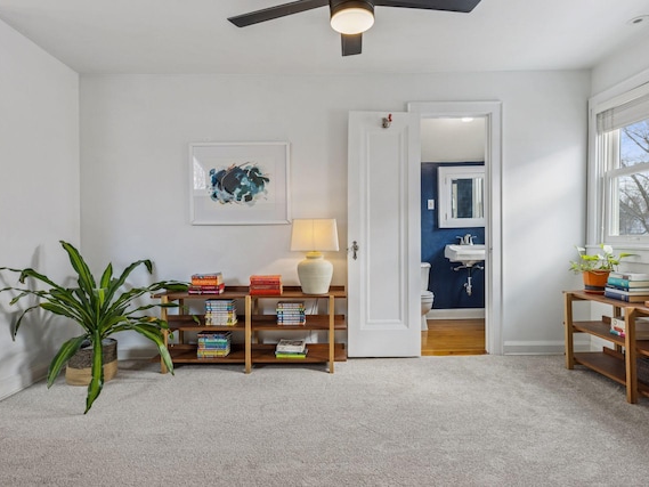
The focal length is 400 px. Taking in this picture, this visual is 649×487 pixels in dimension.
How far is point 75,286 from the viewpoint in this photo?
3.44 metres

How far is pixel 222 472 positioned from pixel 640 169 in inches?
137

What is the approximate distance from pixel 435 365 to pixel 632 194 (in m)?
2.03

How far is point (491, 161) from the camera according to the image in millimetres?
3540

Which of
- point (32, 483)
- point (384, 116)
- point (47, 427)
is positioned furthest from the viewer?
point (384, 116)

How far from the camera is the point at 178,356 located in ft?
10.4

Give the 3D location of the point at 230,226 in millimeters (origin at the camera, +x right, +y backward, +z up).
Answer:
(-823, -3529, 150)

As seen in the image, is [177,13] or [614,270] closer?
[177,13]

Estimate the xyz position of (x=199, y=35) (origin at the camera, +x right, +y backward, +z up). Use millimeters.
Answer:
(-888, -2837, 1468)

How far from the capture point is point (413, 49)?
3077 mm

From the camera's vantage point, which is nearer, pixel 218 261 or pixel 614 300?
pixel 614 300

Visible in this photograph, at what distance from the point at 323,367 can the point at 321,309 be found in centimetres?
55

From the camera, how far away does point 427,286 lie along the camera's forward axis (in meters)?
4.91

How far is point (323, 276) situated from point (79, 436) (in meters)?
1.81

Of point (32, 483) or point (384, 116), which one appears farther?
point (384, 116)

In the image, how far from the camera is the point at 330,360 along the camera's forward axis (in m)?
3.07

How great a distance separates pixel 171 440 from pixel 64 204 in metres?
2.27

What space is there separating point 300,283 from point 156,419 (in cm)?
140

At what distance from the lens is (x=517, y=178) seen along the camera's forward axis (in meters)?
3.53

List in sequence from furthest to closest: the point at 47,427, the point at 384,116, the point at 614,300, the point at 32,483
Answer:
1. the point at 384,116
2. the point at 614,300
3. the point at 47,427
4. the point at 32,483

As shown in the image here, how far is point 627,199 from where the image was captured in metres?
3.20

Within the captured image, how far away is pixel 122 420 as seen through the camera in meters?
2.26

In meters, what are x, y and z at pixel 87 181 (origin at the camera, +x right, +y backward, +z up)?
(-2.08, -3.51, 0.54)
